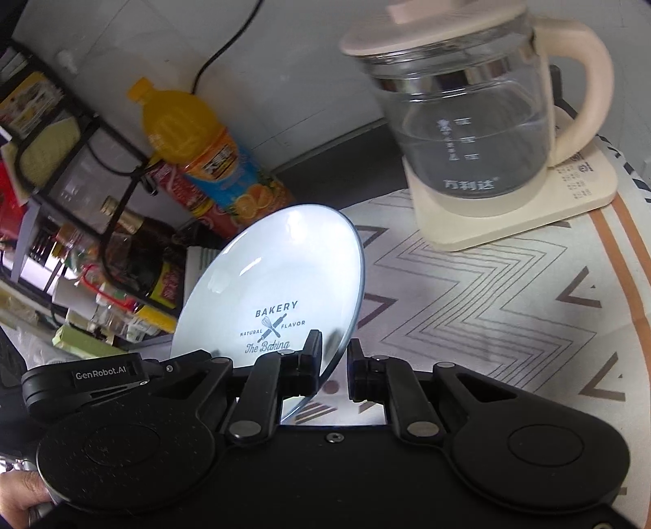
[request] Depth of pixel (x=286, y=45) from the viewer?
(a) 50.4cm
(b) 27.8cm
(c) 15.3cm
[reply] b
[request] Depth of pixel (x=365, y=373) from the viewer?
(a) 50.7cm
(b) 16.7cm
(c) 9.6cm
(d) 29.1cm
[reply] c
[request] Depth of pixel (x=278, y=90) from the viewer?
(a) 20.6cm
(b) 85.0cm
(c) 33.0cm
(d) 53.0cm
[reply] c
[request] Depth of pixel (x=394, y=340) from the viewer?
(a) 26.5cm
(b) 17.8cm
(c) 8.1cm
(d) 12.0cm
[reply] a
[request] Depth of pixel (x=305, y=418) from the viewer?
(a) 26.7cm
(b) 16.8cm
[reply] a
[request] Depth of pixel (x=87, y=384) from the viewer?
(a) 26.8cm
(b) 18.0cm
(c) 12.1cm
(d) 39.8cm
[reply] c
